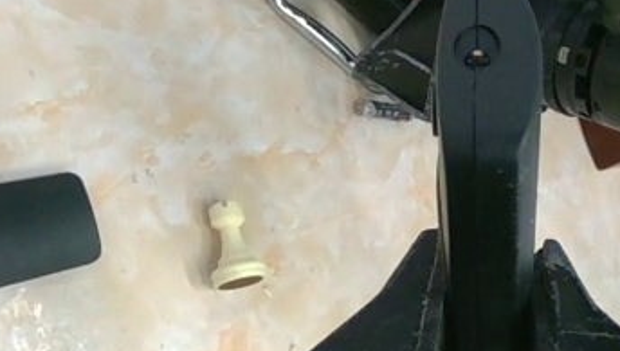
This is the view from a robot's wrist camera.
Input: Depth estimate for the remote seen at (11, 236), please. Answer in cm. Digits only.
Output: 32.2
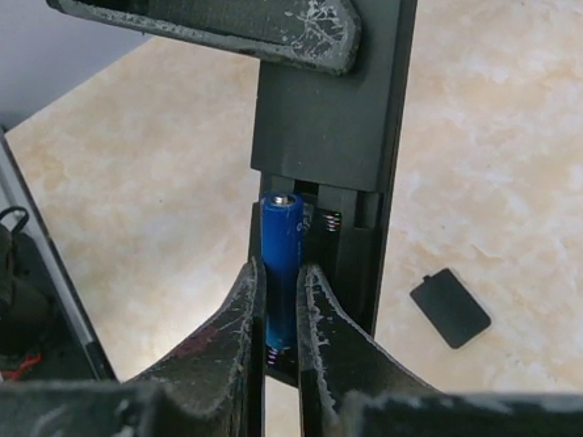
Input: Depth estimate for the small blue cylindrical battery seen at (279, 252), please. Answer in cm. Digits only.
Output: 13.5
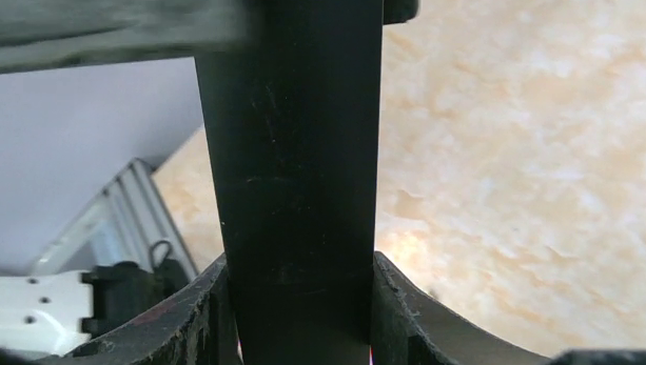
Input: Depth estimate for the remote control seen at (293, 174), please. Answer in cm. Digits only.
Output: 10.6
